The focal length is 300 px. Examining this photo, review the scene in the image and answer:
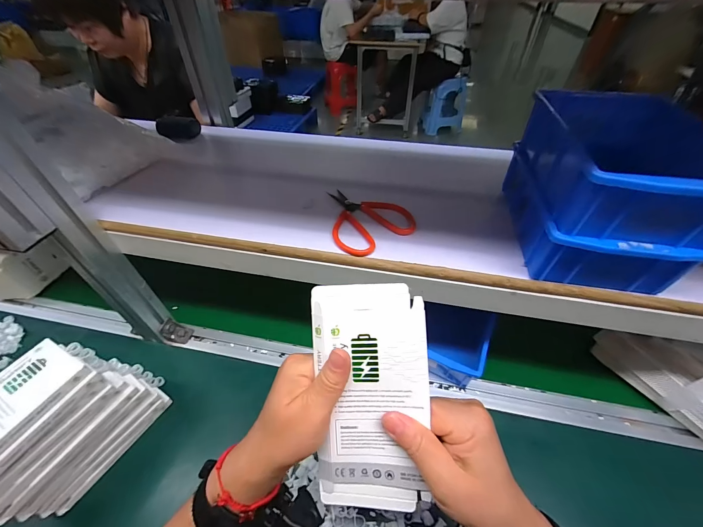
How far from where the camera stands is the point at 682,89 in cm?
68.0

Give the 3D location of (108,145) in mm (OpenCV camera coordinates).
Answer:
(-332, -161, 409)

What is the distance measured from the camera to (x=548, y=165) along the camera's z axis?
29.6cm

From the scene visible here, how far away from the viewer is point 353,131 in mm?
2728

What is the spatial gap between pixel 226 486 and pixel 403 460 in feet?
0.439

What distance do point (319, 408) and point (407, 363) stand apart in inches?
2.78

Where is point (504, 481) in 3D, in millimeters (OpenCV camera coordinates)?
(104, 148, 204)

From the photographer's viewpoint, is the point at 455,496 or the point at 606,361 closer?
the point at 455,496

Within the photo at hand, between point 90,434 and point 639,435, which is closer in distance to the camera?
point 90,434

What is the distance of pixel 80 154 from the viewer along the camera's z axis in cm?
37.6

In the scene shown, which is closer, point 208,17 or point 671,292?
point 671,292

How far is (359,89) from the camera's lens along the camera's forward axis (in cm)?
240.5

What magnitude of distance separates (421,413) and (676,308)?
0.284 m

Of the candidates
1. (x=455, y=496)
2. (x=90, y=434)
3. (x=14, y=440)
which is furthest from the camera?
(x=90, y=434)

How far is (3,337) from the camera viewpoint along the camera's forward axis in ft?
1.648

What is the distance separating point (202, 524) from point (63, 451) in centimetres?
21.5

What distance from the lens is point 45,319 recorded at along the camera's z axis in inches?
20.98

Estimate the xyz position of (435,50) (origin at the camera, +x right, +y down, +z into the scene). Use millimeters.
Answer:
(633, -1597, 2250)

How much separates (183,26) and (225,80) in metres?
0.102

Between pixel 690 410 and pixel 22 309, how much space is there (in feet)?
3.518

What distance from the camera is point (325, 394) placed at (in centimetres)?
21.0

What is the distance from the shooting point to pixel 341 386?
21.1 centimetres

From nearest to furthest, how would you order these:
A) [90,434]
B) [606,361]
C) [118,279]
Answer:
[90,434] → [118,279] → [606,361]
